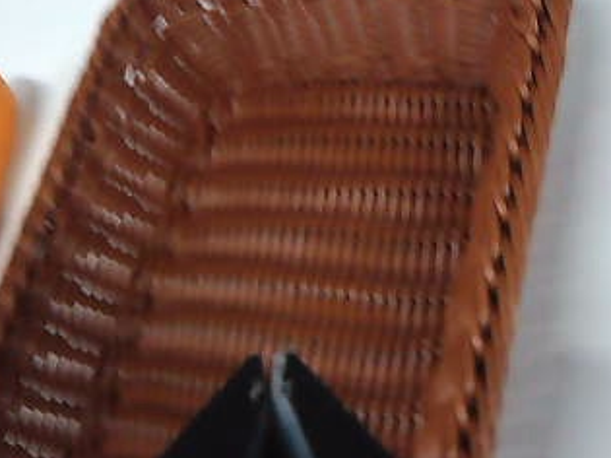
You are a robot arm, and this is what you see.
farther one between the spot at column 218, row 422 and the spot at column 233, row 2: The spot at column 233, row 2.
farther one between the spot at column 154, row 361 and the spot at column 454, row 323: The spot at column 154, row 361.
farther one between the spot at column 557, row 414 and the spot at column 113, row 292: The spot at column 113, row 292.
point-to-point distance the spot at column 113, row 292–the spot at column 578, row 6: 0.226 meters.
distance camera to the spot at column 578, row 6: 0.365 meters.
